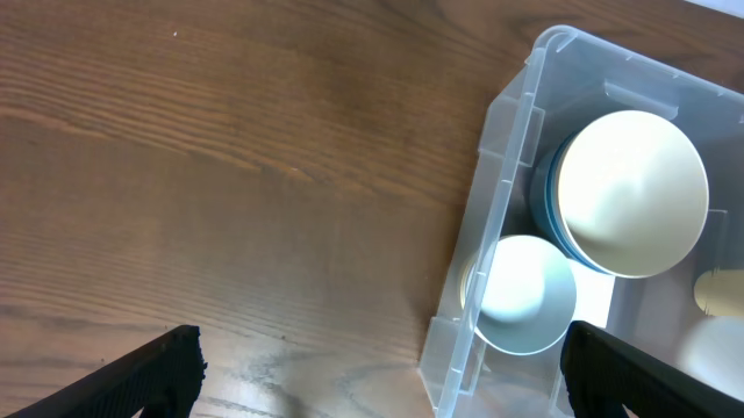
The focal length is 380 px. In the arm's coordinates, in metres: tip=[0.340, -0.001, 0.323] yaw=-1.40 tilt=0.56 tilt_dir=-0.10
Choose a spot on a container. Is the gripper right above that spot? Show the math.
Container: at (585, 79)
Spot straight below the gripper: (322, 263)
Offset right in the image ≈ 0.261 m
Offset up in the image ≈ 0.192 m
Image right, in the arm's axes = (cos(yaw), sin(yaw)) = (cos(-1.40), sin(-1.40)) = (0.170, -0.985)
Image up, in the arm's axes = (-sin(yaw), cos(yaw)) = (0.985, 0.170)
Move = offset right × image right + offset up × image up = 0.261 × (0.170, -0.985) + 0.192 × (0.985, 0.170) = (0.233, -0.224) m
New position = tip + move = (0.340, -0.001) + (0.233, -0.224) = (0.573, -0.225) m
Distance to move = √(0.233² + (-0.224)²) = 0.323 m
Lined up (within 0.02 m)? 0.323 ≥ 0.02, so no
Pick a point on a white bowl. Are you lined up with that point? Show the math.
White bowl: at (631, 179)
Spot straight below the gripper: (322, 263)
Offset right in the image ≈ 0.338 m
Offset up in the image ≈ 0.096 m
Image right, in the arm's axes = (cos(yaw), sin(yaw)) = (cos(-1.40), sin(-1.40)) = (0.170, -0.985)
Image up, in the arm's axes = (-sin(yaw), cos(yaw)) = (0.985, 0.170)
Move = offset right × image right + offset up × image up = 0.338 × (0.170, -0.985) + 0.096 × (0.985, 0.170) = (0.152, -0.317) m
New position = tip + move = (0.340, -0.001) + (0.152, -0.317) = (0.492, -0.318) m
Distance to move = √(0.152² + (-0.317)²) = 0.352 m
Lined up (within 0.02 m)? 0.352 ≥ 0.02, so no
